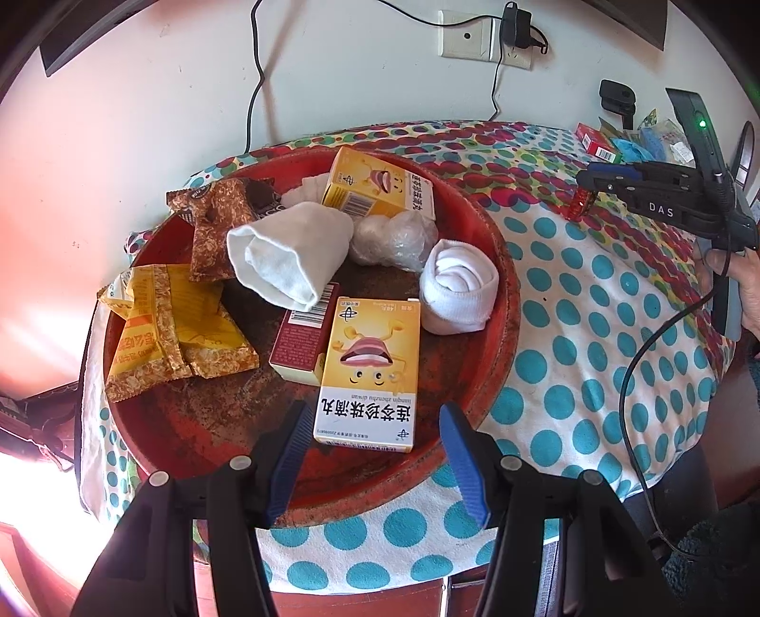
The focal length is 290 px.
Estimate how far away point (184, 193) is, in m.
0.186
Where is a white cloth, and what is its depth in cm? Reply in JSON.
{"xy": [286, 256], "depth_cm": 14.7}
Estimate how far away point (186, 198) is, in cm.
18.3
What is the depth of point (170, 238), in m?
0.237
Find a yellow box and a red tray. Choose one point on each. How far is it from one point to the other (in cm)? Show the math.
Yellow box: at (368, 393), depth ≈ 14.7 cm
Red tray: at (183, 427), depth ≈ 16.7 cm
Offset in the image plane ≈ 13.8 cm
Depth offset = 16.7 - 14.7 = 2.0 cm
Straight-line distance = sqrt(offset in the image plane^2 + depth offset^2) = sqrt(13.8^2 + 2.0^2) = 13.9 cm
